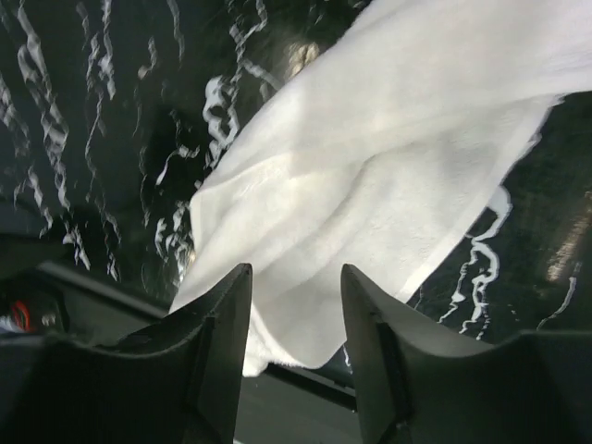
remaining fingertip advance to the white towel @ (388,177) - 0.074 metres
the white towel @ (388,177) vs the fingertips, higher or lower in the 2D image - Higher
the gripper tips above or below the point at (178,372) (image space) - Above
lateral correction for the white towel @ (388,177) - Right by 0.053 metres
